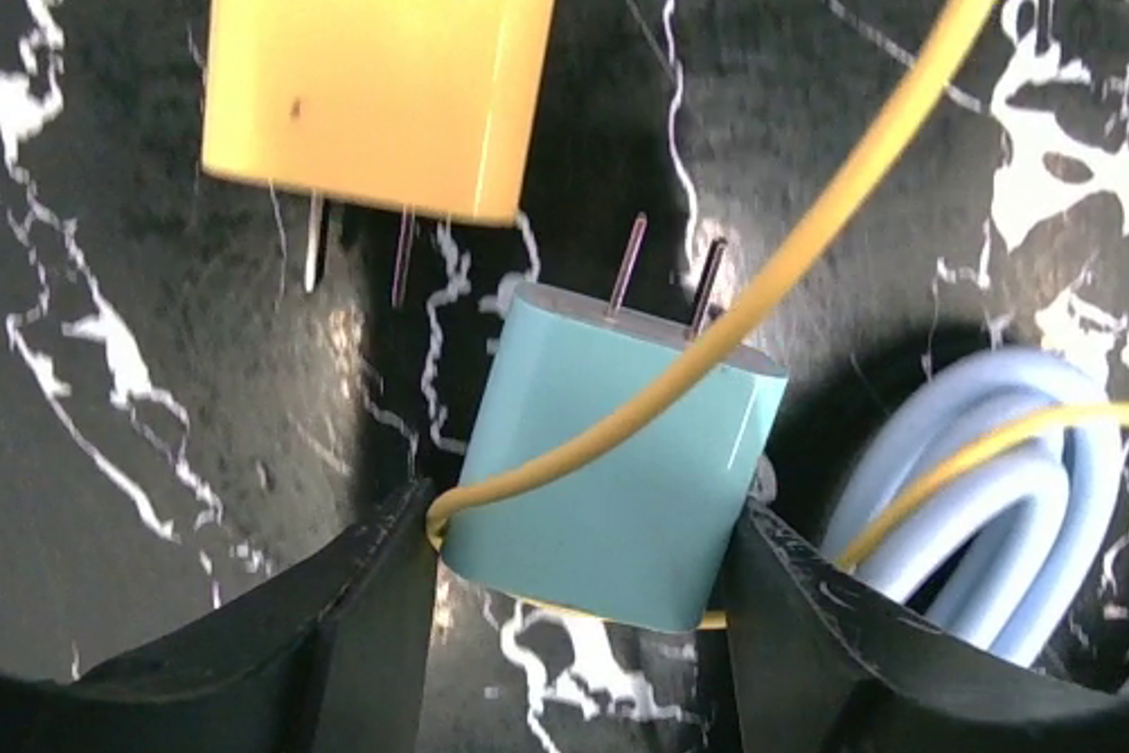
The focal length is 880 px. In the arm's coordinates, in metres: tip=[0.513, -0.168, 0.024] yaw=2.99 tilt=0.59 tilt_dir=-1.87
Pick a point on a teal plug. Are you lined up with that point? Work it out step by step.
Teal plug: at (623, 542)
Going straight down, the gripper lands at: (586, 505)
Error right in the picture ≈ 0.002 m
Error up in the picture ≈ 0.005 m, after correcting for the viewing angle (in raw pixels, the point is below the landing spot)
Picture right, in the arm's axes = (cos(yaw), sin(yaw)) = (cos(2.99), sin(2.99)) = (-0.989, 0.151)
Picture up, in the arm's axes = (-sin(yaw), cos(yaw)) = (-0.151, -0.989)
Move = error right × picture right + error up × picture up = 0.002 × (-0.989, 0.151) + 0.005 × (-0.151, -0.989) = (-0.003, -0.005) m
New position = tip + move = (0.513, -0.168) + (-0.003, -0.005) = (0.510, -0.173) m
Length of the move = √((-0.003)² + (-0.005)²) = 0.006 m
Lined up (within 0.02 m)? 0.006 < 0.02, so yes
